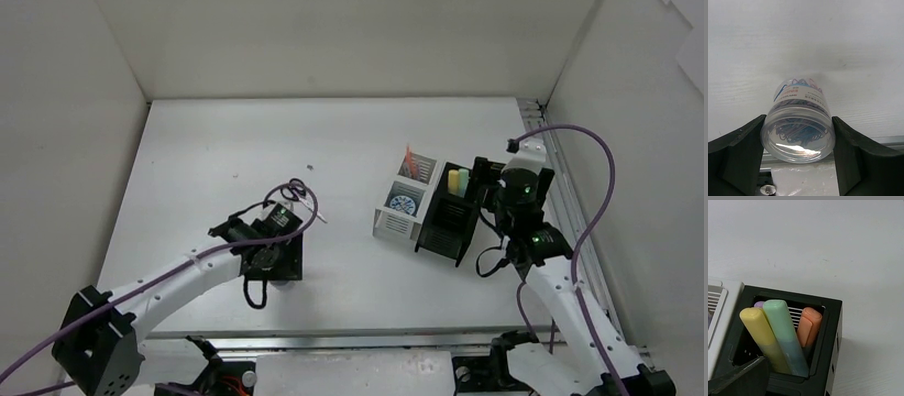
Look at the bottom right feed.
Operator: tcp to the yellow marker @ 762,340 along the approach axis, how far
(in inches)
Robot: Roughly 2.6 inches.
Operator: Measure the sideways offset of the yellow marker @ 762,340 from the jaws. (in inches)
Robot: Probably 3.0 inches left.
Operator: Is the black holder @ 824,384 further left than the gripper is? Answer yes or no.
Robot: yes
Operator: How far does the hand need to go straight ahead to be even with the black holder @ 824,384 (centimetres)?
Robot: About 2.1 centimetres.
